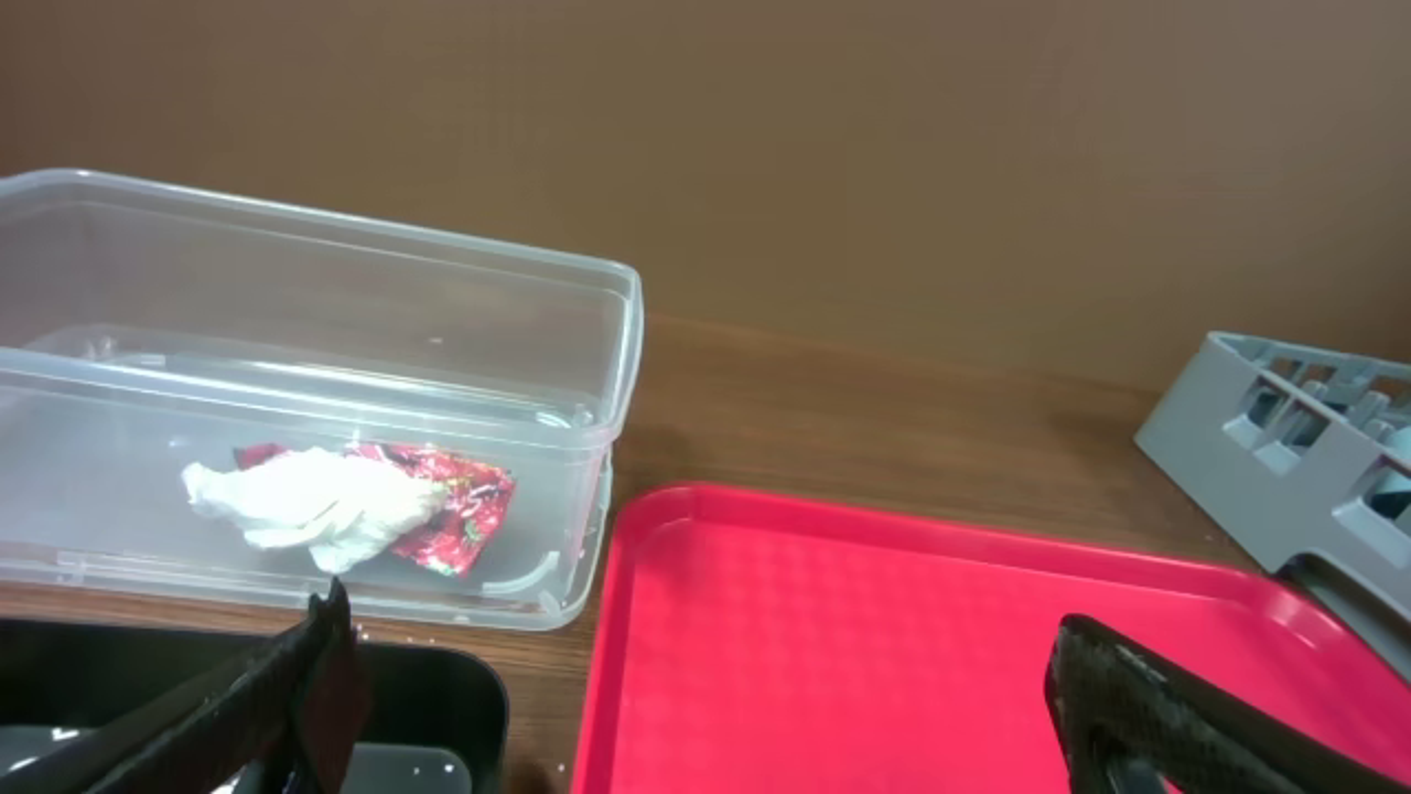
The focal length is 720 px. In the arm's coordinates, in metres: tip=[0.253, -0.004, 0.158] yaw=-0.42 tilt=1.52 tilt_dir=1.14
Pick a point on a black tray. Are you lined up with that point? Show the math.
Black tray: pixel (80, 671)
Spot straight below the gripper: below the picture
Error right in the picture ≈ -0.173 m
Error up in the picture ≈ 0.088 m
Picture right, in the arm's axes = (cos(yaw), sin(yaw)) = (cos(-0.42), sin(-0.42)) = (0.913, -0.408)
Picture up, in the arm's axes = (-sin(yaw), cos(yaw)) = (0.408, 0.913)
Move = error right * picture right + error up * picture up = -0.173 * (0.913, -0.408) + 0.088 * (0.408, 0.913) = (-0.122, 0.151) m
Goal = tip + move = (0.253, -0.004) + (-0.122, 0.151) = (0.131, 0.147) m
Length of the move = sqrt((-0.122)^2 + 0.151^2) = 0.194 m
Lined up (within 0.02 m)? 0.194 >= 0.02, so no
